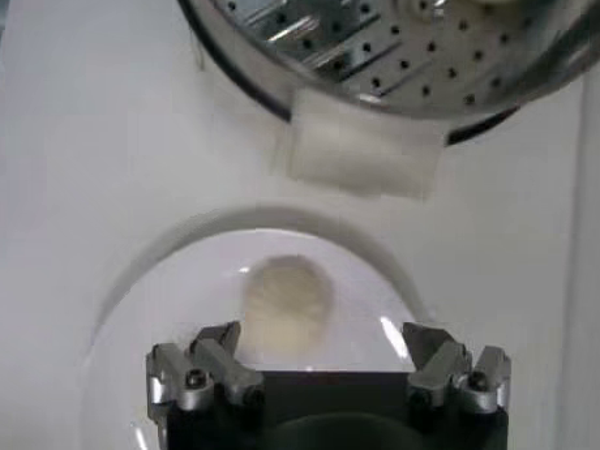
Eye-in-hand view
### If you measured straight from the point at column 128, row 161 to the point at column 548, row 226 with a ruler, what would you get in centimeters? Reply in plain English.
The distance from the point at column 128, row 161 to the point at column 548, row 226 is 40.8 centimeters.

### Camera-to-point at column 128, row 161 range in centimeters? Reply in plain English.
The point at column 128, row 161 is at a depth of 38.0 centimeters.

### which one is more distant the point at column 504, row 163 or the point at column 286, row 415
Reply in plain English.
From the camera's viewpoint, the farther of the point at column 504, row 163 and the point at column 286, row 415 is the point at column 504, row 163.

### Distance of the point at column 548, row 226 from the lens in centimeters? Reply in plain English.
The camera depth at the point at column 548, row 226 is 42.4 centimeters.

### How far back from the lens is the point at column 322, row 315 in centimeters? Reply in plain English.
The distance from the camera to the point at column 322, row 315 comes out to 38.2 centimeters.

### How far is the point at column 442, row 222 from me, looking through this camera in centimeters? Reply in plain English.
The range from the camera to the point at column 442, row 222 is 41.1 centimeters.

